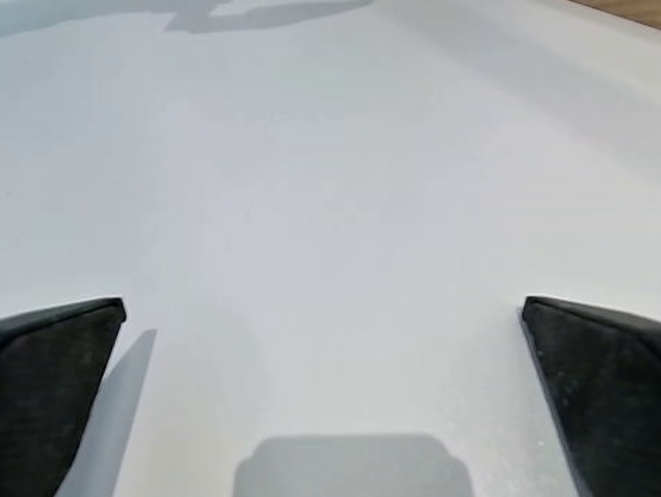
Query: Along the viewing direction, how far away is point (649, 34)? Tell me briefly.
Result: It's about 17.9cm away.
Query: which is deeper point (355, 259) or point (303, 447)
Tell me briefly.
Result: Point (355, 259) is farther.
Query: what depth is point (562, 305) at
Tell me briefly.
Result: Maybe 8.2cm.
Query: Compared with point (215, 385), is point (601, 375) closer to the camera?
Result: yes
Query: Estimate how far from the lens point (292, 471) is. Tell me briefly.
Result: Approximately 8.3cm.
